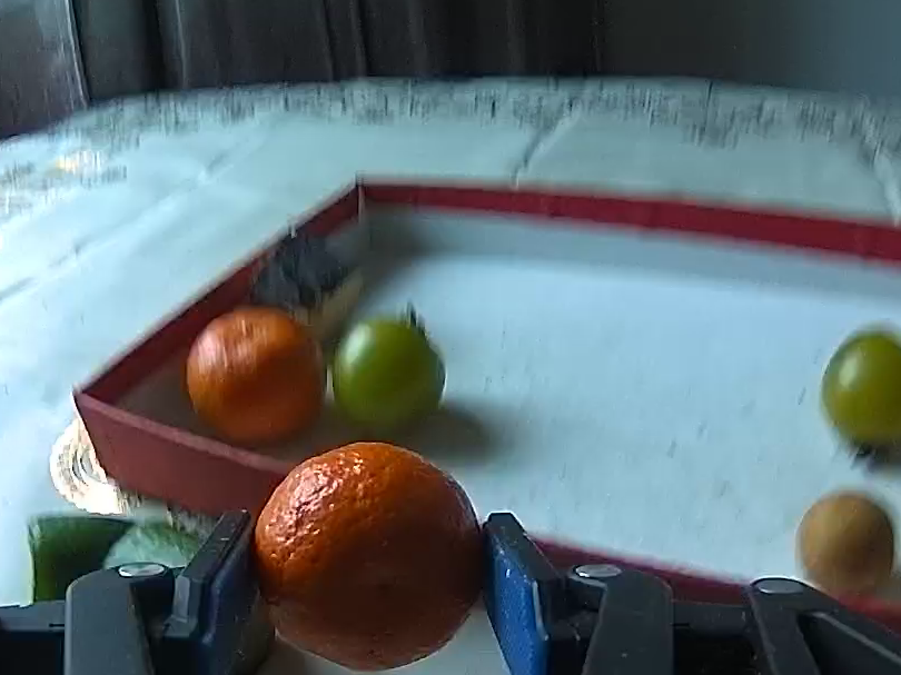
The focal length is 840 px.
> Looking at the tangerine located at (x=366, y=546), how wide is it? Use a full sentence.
The span of the tangerine located at (x=366, y=546) from edge to edge is 1.3 in.
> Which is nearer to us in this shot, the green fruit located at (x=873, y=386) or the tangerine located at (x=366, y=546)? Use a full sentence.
Looking at the green fruit located at (x=873, y=386) and the tangerine located at (x=366, y=546), what sits nearer the lens is the tangerine.
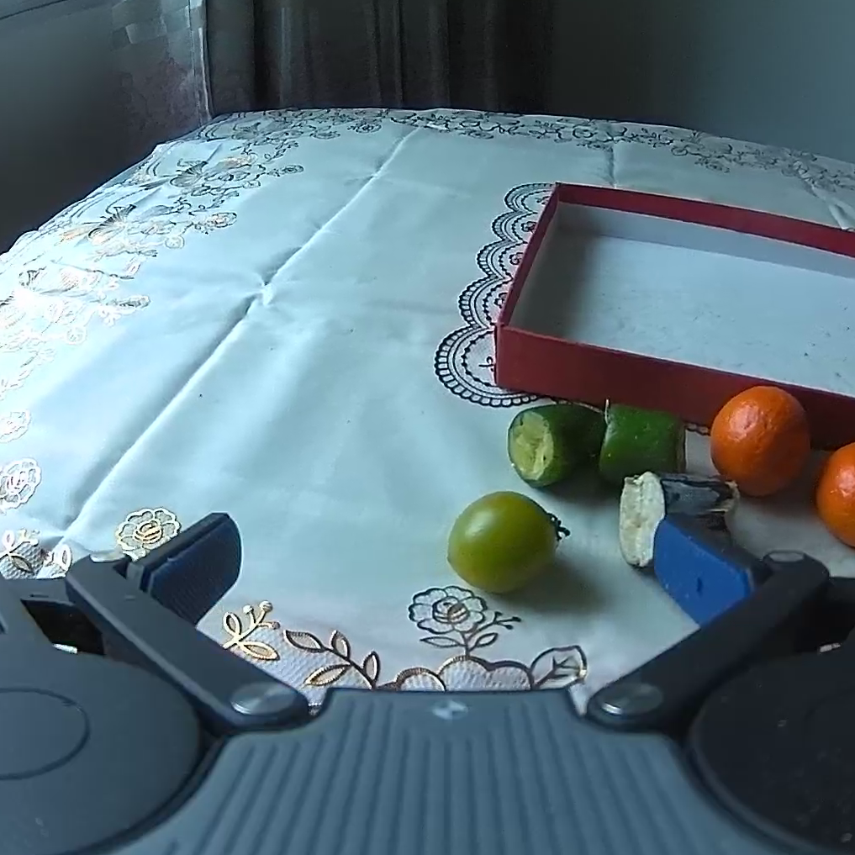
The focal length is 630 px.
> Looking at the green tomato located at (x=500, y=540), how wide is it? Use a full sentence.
The span of the green tomato located at (x=500, y=540) from edge to edge is 1.4 in.
